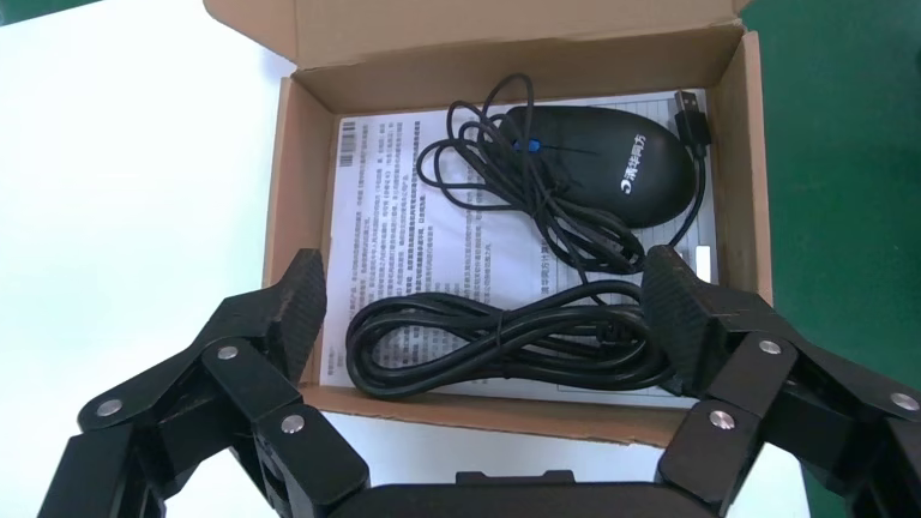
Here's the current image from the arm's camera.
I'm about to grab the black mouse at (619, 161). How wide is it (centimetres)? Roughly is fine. 5 cm.
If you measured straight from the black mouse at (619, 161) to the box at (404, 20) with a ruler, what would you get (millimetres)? 130 mm.
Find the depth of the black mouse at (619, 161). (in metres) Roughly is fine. 0.26 m.
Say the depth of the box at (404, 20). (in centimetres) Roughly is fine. 27 cm.
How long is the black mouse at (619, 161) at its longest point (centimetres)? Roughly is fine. 9 cm.
